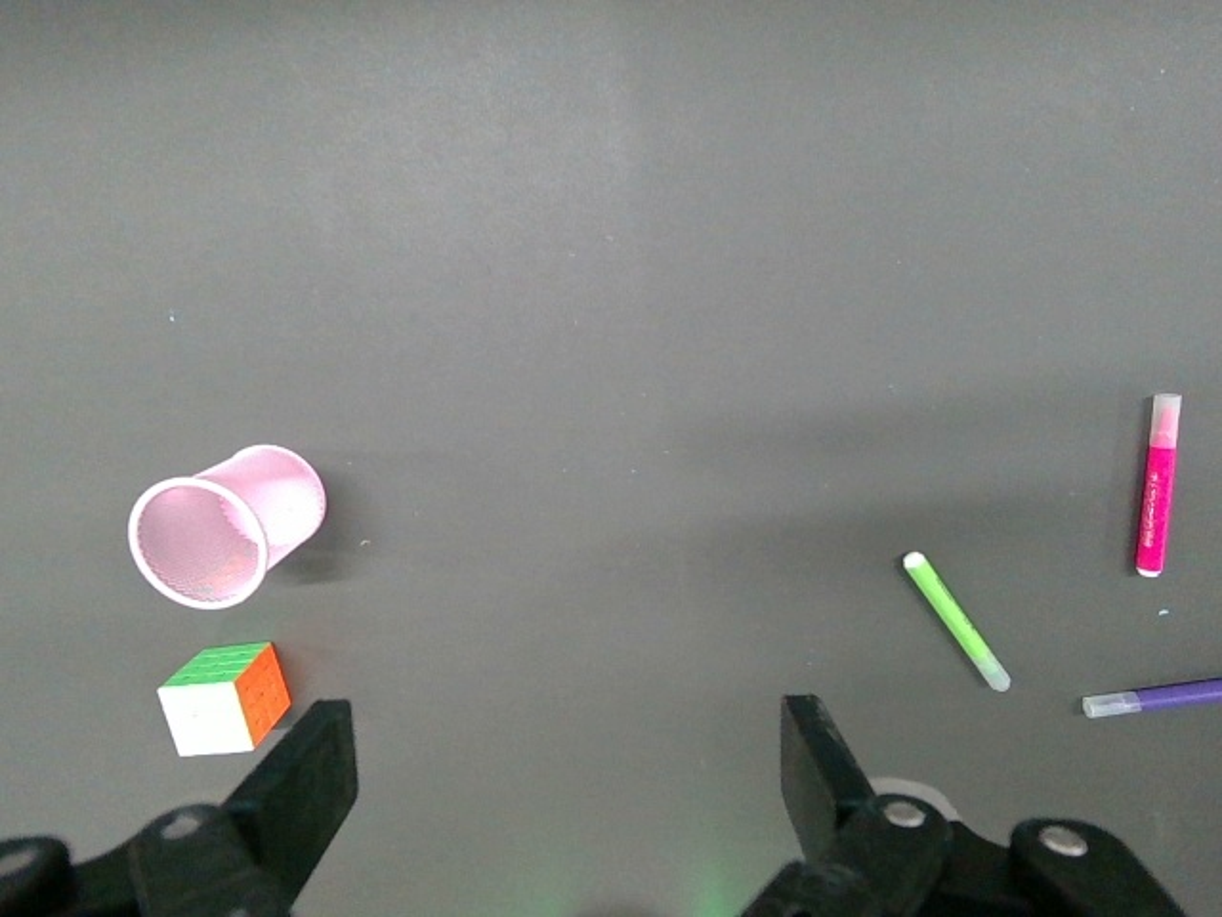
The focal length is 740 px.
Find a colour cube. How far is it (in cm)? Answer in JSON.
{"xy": [226, 694], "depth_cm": 54.5}
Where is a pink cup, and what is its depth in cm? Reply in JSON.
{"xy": [226, 535], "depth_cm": 53.3}
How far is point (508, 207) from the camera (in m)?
0.491
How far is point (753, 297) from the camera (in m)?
0.497
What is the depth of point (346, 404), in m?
0.537
